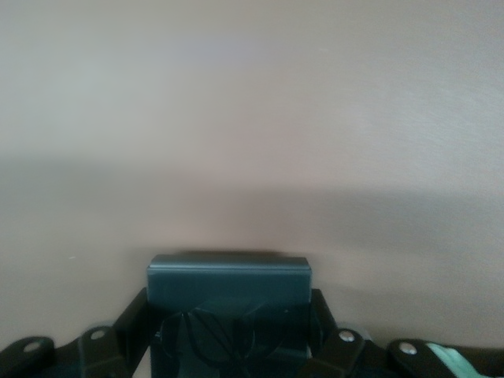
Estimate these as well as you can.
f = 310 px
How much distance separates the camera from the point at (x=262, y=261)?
Approximately 138 mm.
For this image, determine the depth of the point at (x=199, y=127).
I'd estimate 150 mm.
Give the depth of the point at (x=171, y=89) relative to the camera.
Roughly 148 mm from the viewpoint.
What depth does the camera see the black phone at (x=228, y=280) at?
The camera is 133 mm from the black phone at (x=228, y=280).
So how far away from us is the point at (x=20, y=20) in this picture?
Its depth is about 141 mm.
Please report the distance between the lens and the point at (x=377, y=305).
It's 167 mm away.
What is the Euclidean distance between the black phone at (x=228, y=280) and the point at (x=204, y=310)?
Around 18 mm.
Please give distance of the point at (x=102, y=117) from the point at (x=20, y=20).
Approximately 56 mm.
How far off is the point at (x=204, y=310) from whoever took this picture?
Roughly 135 mm.
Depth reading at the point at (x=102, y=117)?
It's 148 mm away.
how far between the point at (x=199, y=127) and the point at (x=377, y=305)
135 mm
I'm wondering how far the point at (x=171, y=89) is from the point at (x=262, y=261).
Approximately 93 mm.
